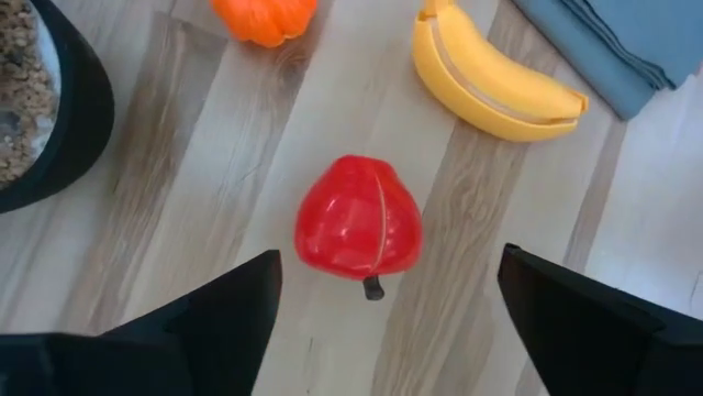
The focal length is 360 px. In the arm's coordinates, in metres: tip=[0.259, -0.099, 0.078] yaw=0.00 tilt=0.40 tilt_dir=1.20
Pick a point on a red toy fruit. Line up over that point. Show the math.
Red toy fruit: pixel (359, 220)
Going straight down, the gripper lands at: (367, 251)
Offset right in the image ≈ -0.003 m
Offset up in the image ≈ 0.012 m
Image right, in the arm's axes = (cos(yaw), sin(yaw)) = (cos(0.00), sin(0.00)) = (1.000, 0.000)
Image up, in the arm's axes = (-sin(yaw), cos(yaw)) = (0.000, 1.000)
Move = offset right · image right + offset up · image up = -0.003 · (1.000, 0.000) + 0.012 · (0.000, 1.000) = (-0.003, 0.012) m
Target = tip + move = (0.259, -0.099) + (-0.003, 0.012) = (0.256, -0.087) m
Length of the move = √((-0.003)² + 0.012²) = 0.012 m
Lined up to begin with (within 0.02 m)? 0.012 < 0.02, so yes
